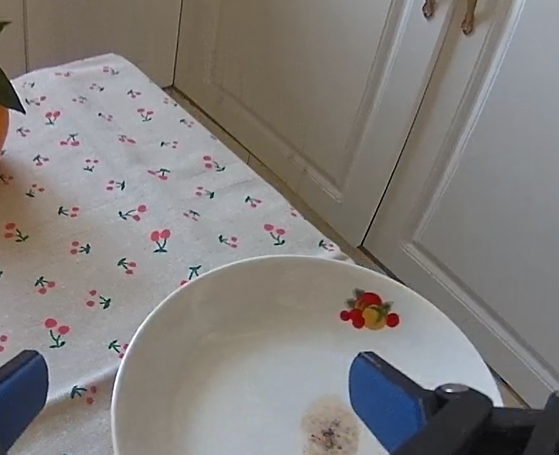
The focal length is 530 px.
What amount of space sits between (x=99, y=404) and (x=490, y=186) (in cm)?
67.5

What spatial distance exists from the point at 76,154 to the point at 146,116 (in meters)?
0.073

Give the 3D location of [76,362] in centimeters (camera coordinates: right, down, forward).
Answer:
(-9.6, 6.5, 23.5)

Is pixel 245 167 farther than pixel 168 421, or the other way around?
pixel 245 167

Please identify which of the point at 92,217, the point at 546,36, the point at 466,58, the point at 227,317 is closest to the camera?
the point at 227,317

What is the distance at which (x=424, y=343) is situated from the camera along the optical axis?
26.6cm

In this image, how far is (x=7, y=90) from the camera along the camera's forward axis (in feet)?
0.924

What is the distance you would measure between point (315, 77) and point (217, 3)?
0.309 metres

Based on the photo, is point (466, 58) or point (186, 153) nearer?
point (186, 153)

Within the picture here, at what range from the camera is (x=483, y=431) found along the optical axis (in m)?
0.087

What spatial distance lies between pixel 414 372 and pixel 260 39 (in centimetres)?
85.6

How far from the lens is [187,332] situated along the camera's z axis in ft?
0.776

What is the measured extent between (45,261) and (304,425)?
6.51 inches

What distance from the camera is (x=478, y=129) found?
72.9 cm

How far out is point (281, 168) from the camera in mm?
1086

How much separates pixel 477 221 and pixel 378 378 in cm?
71.6

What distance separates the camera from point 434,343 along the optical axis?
0.866 feet

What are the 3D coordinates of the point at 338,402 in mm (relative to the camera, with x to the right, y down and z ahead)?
(30, 85, 250)

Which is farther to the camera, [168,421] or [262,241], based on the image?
[262,241]

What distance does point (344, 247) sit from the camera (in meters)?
1.024

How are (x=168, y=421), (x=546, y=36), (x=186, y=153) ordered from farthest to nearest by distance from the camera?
(x=546, y=36) → (x=186, y=153) → (x=168, y=421)

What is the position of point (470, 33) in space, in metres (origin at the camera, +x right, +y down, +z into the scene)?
(0.275, -0.268, 0.679)

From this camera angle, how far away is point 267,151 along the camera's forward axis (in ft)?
3.604
